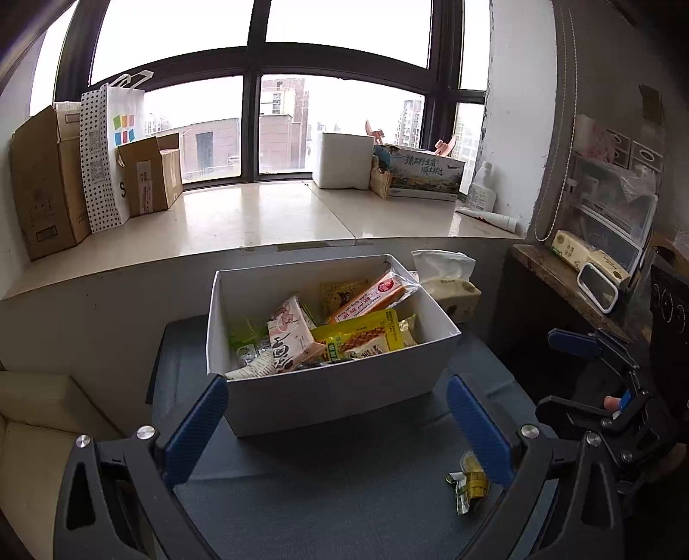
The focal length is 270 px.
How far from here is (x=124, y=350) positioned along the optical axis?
424 mm

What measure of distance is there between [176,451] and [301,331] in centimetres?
25.2

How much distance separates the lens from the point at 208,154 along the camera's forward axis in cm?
74.5

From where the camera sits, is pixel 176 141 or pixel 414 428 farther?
pixel 176 141

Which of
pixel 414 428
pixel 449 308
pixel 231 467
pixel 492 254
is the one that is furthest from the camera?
pixel 492 254

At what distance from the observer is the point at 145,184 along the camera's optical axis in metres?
0.514

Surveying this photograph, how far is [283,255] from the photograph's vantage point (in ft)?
1.450

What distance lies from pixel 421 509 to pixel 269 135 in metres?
1.049

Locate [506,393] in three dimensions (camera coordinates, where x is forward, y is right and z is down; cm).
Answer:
(35.9, 27.9, 15.8)

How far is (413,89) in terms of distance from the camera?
776 mm

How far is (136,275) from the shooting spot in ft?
1.179

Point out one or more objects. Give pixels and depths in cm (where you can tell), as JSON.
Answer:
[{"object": "white open box", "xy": [336, 396], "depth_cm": 28.3}, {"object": "cluttered shelf", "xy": [603, 241]}, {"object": "tissue pack", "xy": [448, 284], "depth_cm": 46.0}, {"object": "loose yellow-green wrapper", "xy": [472, 480], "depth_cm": 23.2}, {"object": "stone windowsill", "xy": [259, 216], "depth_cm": 53.9}]

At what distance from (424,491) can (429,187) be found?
829 millimetres

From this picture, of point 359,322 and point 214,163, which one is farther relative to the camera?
point 214,163

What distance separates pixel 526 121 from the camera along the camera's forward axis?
0.501 m

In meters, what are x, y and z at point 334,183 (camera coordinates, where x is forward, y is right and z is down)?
(0.762, -0.016, -0.354)

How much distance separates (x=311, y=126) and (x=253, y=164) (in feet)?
0.830

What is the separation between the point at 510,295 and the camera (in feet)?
2.493
